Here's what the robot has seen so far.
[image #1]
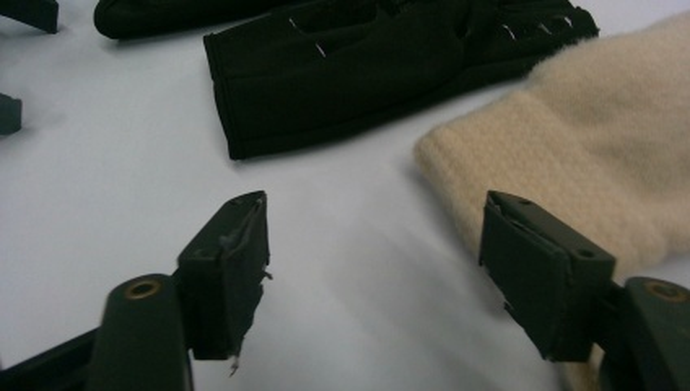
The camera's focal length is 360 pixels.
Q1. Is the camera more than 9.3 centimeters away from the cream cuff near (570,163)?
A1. yes

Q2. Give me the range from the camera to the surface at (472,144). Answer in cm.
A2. 12.9 centimeters

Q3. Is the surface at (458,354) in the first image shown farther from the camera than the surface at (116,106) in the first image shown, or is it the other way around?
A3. the surface at (116,106) in the first image shown

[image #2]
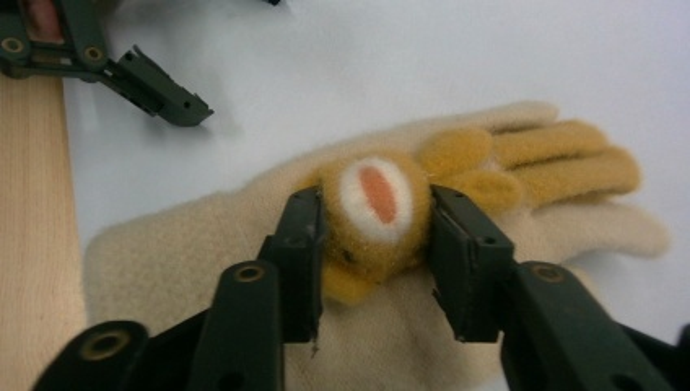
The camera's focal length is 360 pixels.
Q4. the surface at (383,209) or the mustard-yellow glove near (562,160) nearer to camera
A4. the surface at (383,209)

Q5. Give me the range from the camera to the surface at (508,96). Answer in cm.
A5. 18.6 centimeters

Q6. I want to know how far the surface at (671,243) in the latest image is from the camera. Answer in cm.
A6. 15.4 centimeters

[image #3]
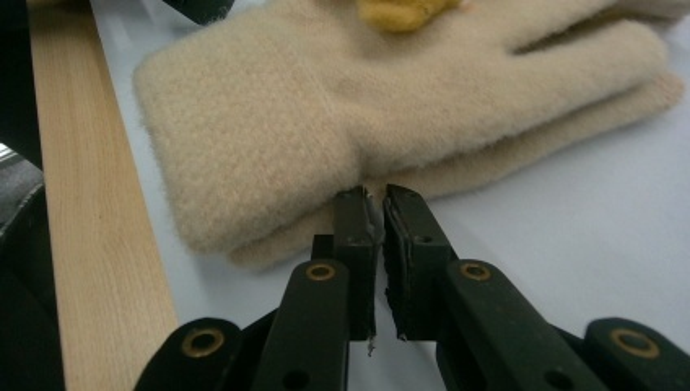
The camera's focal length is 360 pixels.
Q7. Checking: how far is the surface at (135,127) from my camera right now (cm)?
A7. 16.6 centimeters

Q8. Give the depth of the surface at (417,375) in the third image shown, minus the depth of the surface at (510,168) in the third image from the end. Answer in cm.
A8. -3.6 centimeters

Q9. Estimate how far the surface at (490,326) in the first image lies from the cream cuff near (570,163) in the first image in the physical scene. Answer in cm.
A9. 6.3 centimeters

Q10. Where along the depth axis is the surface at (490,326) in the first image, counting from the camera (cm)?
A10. 11.7 centimeters

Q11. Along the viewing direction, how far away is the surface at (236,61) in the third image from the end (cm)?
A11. 17.1 centimeters

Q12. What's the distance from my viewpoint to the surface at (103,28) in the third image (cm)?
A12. 20.1 centimeters

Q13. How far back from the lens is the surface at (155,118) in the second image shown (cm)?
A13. 17.7 centimeters

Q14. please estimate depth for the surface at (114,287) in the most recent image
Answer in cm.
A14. 13.4 centimeters

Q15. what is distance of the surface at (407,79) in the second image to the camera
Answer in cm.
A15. 19.0 centimeters

